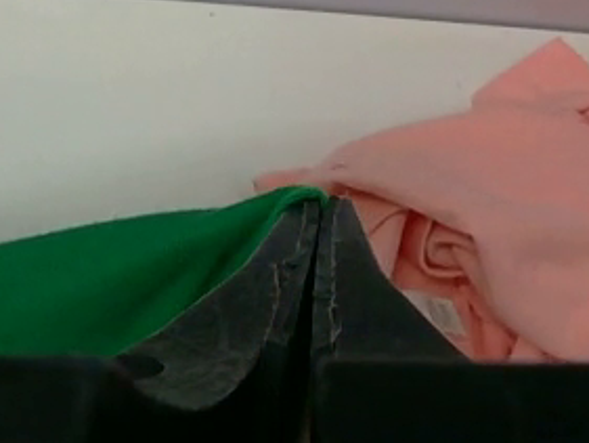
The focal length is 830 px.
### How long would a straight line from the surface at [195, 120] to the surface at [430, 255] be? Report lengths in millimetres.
approximately 131 millimeters

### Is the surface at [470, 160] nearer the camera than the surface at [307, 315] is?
no

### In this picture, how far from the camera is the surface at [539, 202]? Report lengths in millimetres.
approximately 359 millimeters

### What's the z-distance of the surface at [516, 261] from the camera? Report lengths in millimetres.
approximately 345 millimeters

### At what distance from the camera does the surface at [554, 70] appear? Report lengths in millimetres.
approximately 455 millimeters

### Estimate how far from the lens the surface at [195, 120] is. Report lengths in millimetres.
approximately 401 millimeters

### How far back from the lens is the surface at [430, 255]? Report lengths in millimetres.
approximately 359 millimeters

